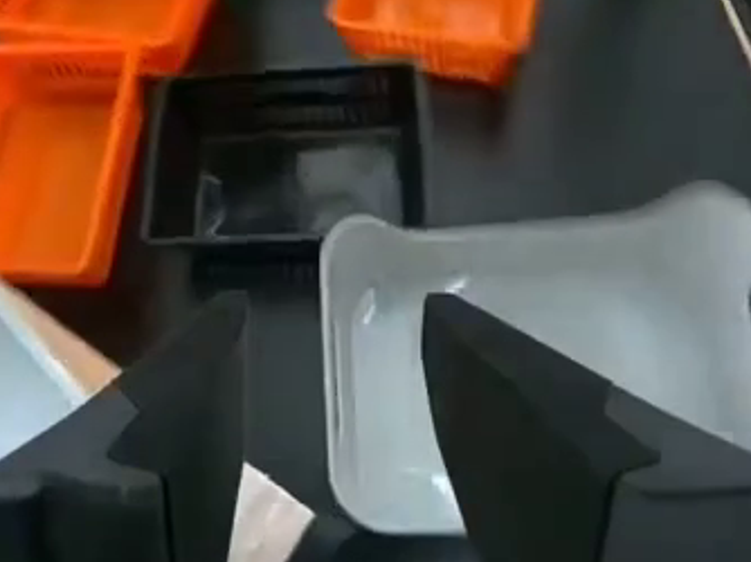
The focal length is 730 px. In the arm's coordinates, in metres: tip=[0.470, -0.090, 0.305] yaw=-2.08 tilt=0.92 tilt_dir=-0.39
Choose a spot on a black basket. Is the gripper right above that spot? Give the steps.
Black basket: at (288, 147)
Where the gripper would land: (388, 549)
Error right in the image ≈ -0.043 m
Error up in the image ≈ 0.227 m
Image right, in the arm's axes = (cos(yaw), sin(yaw)) = (cos(-2.08), sin(-2.08)) = (-0.487, -0.873)
Image up, in the arm's axes = (-sin(yaw), cos(yaw)) = (0.873, -0.487)
Move = error right × image right + error up × image up = -0.043 × (-0.487, -0.873) + 0.227 × (0.873, -0.487) = (0.219, -0.073) m
Target = tip + move = (0.470, -0.090) + (0.219, -0.073) = (0.689, -0.163) m
Distance to move = √(0.219² + (-0.073)²) = 0.231 m
Lined up (within 0.02 m)? 0.231 ≥ 0.02, so no
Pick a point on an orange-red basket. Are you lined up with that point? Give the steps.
Orange-red basket: at (28, 180)
Where the gripper would land: (388, 549)
Error right in the image ≈ -0.209 m
Error up in the image ≈ 0.213 m
Image right, in the arm's axes = (cos(yaw), sin(yaw)) = (cos(-2.08), sin(-2.08)) = (-0.487, -0.873)
Image up, in the arm's axes = (-sin(yaw), cos(yaw)) = (0.873, -0.487)
Move = error right × image right + error up × image up = -0.209 × (-0.487, -0.873) + 0.213 × (0.873, -0.487) = (0.288, 0.079) m
Target = tip + move = (0.470, -0.090) + (0.288, 0.079) = (0.758, -0.011) m
Distance to move = √(0.288² + 0.079²) = 0.299 m
Lined up (within 0.02 m)? 0.299 ≥ 0.02, so no
